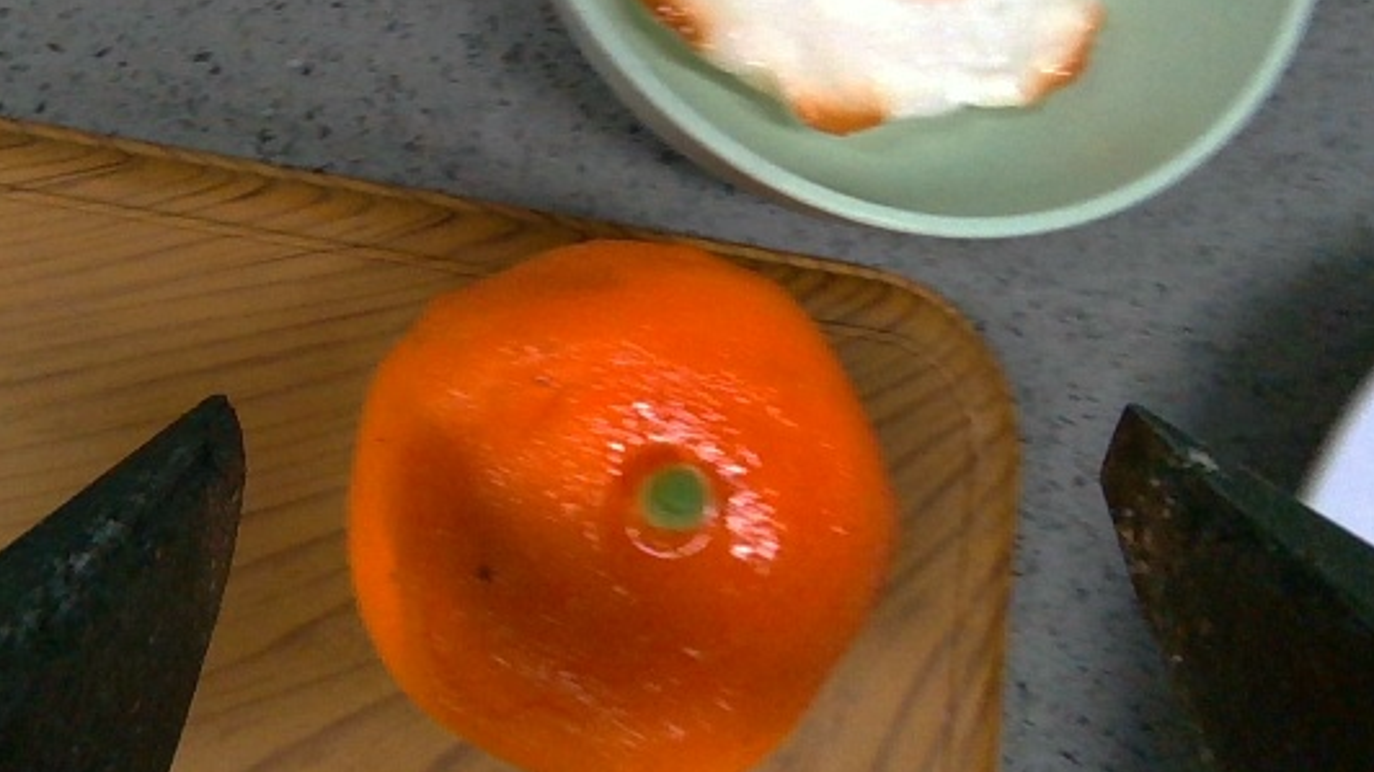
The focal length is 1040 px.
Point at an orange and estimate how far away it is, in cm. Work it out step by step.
Pixel: (621, 509)
Edges: (498, 758), (728, 264)
Span in pixels = sqrt((728 - 498)**2 + (758 - 264)**2) = 545 px
Physical span ~ 6.4 cm
Depth = focal length * physical span / span in pixels = 1040 * 6.4 / 545 = 12.2 cm
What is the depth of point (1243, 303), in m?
0.21
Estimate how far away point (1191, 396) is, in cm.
20.7
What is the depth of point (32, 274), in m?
0.16
